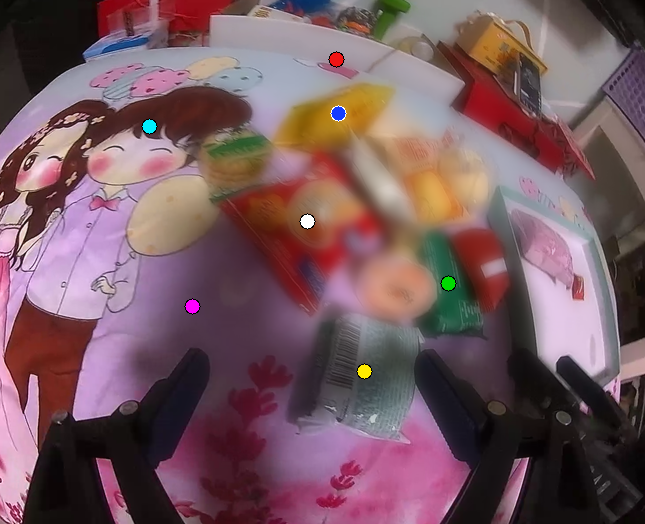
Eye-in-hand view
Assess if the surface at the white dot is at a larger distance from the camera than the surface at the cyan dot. No.
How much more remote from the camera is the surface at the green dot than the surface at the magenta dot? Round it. 3 centimetres.
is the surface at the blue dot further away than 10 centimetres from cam Yes.
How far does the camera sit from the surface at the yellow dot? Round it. 12 centimetres.
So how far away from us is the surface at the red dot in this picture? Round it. 32 centimetres.
